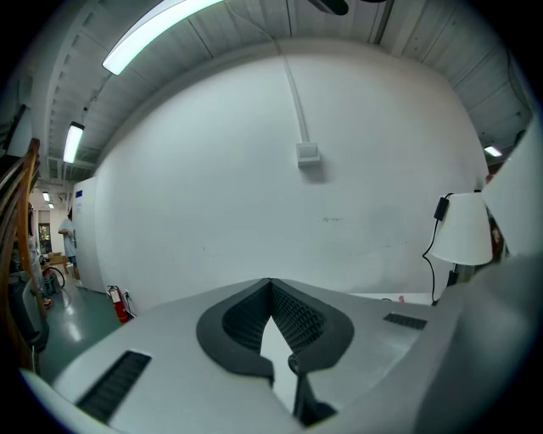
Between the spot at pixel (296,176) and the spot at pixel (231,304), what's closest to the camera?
the spot at pixel (231,304)
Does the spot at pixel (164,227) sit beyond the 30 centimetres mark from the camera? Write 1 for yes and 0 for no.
1
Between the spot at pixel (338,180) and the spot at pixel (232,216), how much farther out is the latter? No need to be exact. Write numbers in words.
eight centimetres
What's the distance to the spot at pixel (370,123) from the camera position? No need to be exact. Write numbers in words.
forty centimetres
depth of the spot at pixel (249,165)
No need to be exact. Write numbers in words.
fifty-one centimetres
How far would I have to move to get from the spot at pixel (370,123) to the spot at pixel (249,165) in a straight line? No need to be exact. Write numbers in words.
fifty-seven centimetres
